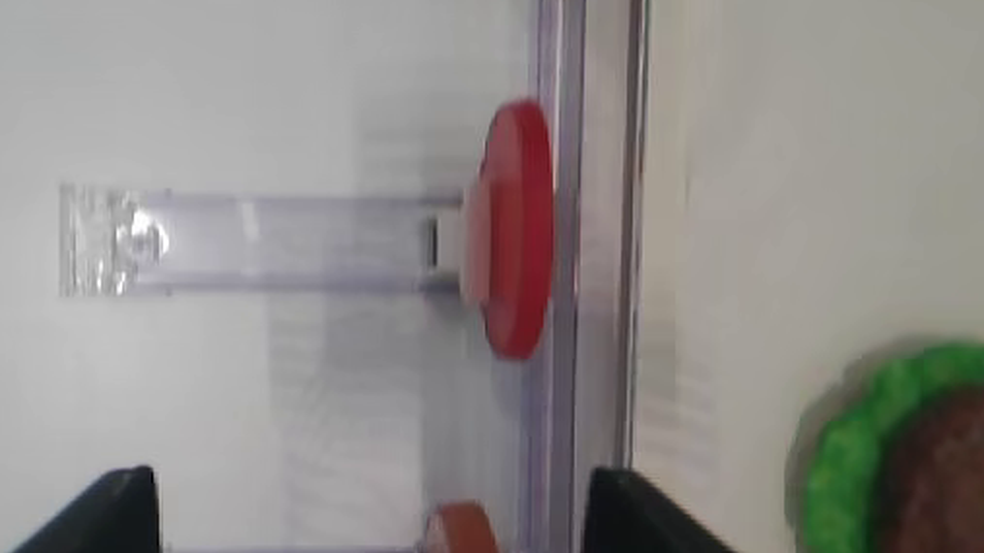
Input: The meat patty at (932,493) within 50 cm of the fingers' ends?
Output: yes
